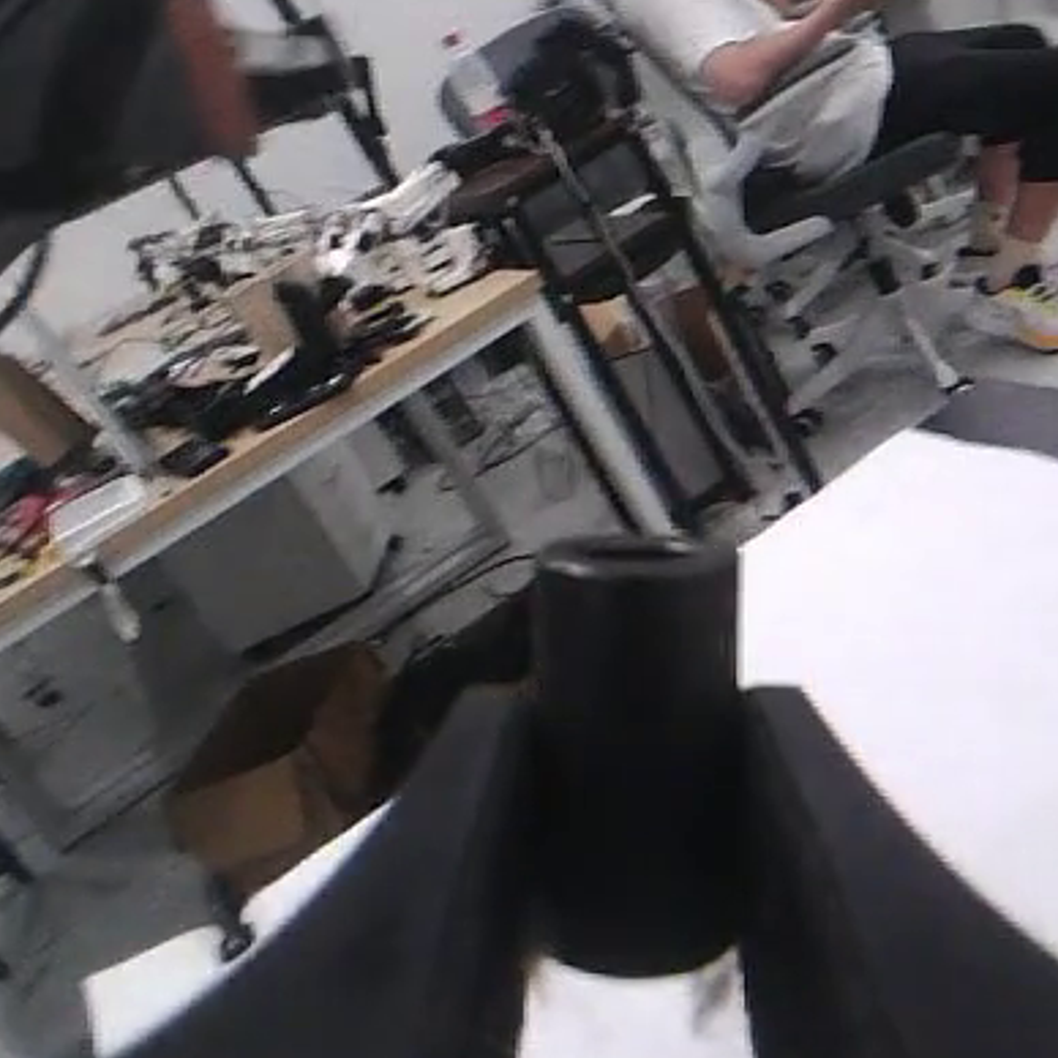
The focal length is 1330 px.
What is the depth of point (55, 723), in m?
3.56
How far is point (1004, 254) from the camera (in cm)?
286.0
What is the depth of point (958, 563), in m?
0.72
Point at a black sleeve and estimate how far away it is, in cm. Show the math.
Position in the image: (633, 756)
Endpoints: (633, 535), (642, 976)
Span in pixels = √((642 − 633)² + (976 − 535)²) = 441 px
Actual span ≈ 3.5 cm
Depth = focal length × actual span ÷ span in pixels = 1330 × 3.5 ÷ 441 = 10.6 cm
